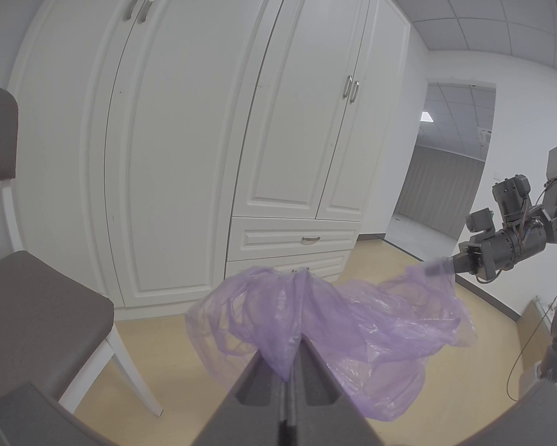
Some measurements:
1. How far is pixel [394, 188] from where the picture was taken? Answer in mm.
Roughly 2218 mm
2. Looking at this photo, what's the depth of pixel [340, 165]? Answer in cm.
Roughly 81.6 cm
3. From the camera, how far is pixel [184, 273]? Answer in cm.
Roughly 63.6 cm
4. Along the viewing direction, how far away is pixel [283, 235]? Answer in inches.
Roughly 31.3 in
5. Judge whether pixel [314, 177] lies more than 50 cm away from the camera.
Yep
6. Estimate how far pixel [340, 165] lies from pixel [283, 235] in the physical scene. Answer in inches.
Roughly 16.1 in
